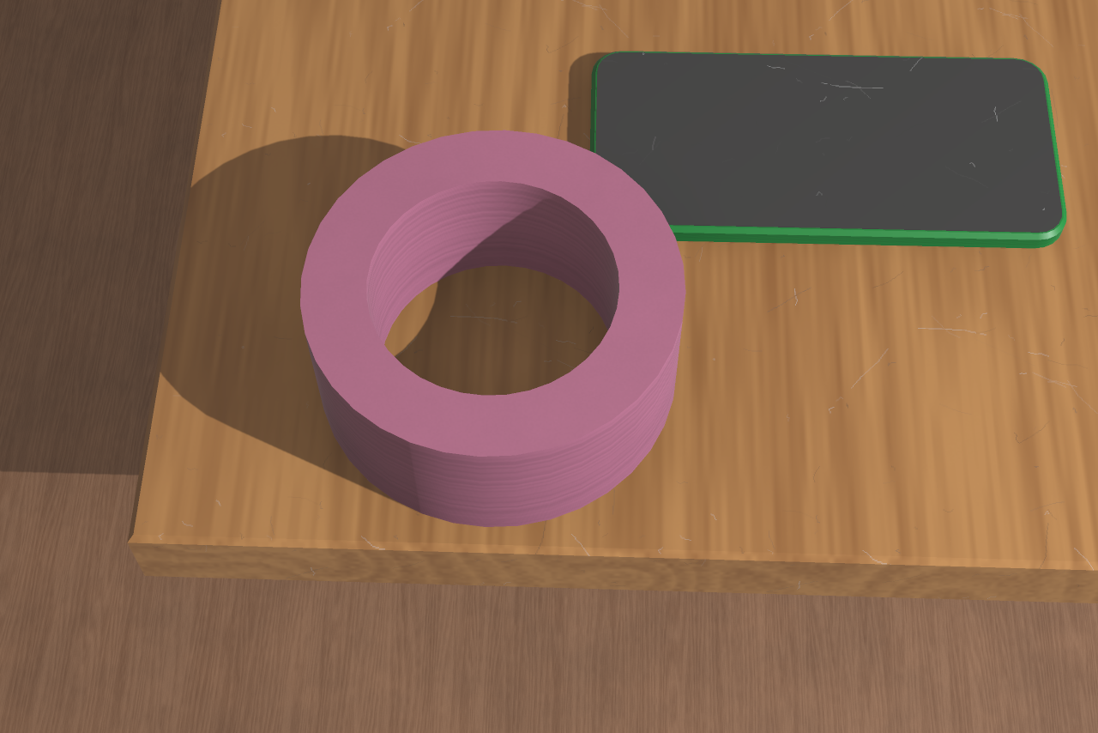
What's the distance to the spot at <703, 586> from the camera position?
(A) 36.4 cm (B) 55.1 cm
(B) 55.1 cm
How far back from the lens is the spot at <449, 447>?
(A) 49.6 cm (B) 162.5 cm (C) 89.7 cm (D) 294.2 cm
(A) 49.6 cm
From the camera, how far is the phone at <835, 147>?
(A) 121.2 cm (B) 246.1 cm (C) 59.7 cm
(C) 59.7 cm
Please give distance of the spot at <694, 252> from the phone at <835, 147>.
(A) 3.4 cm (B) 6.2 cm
(B) 6.2 cm
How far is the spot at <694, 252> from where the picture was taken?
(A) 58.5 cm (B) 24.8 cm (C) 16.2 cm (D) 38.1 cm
(A) 58.5 cm
